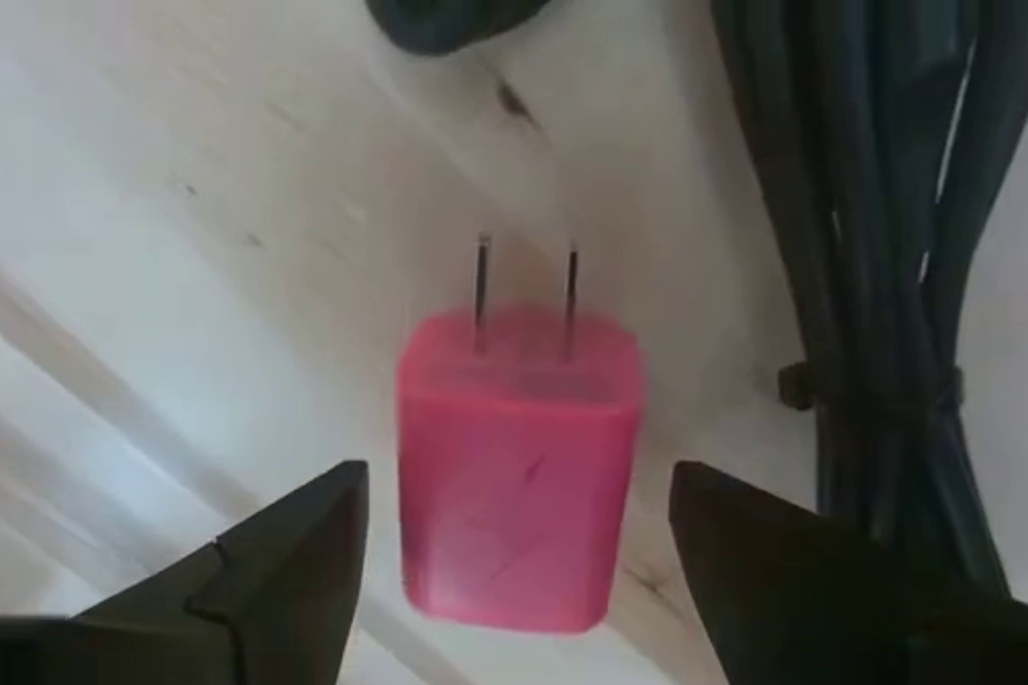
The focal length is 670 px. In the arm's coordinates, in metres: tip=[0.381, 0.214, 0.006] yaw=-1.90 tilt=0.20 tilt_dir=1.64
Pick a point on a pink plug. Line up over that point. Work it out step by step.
Pink plug: pixel (519, 380)
Spot straight below the gripper: (524, 483)
Gap right in the picture: about -0.001 m
Gap up in the picture: about 0.023 m
Picture right, in the arm's axes = (cos(yaw), sin(yaw)) = (cos(-1.90), sin(-1.90)) = (-0.323, -0.946)
Picture up, in the arm's axes = (-sin(yaw), cos(yaw)) = (0.946, -0.323)
Move = gap right * picture right + gap up * picture up = -0.001 * (-0.323, -0.946) + 0.023 * (0.946, -0.323) = (0.022, -0.006) m
Target = tip + move = (0.381, 0.214) + (0.022, -0.006) = (0.403, 0.208) m
Length of the move = sqrt(0.022^2 + (-0.006)^2) = 0.023 m
Lined up to begin with (within 0.02 m)? 0.023 >= 0.02, so no
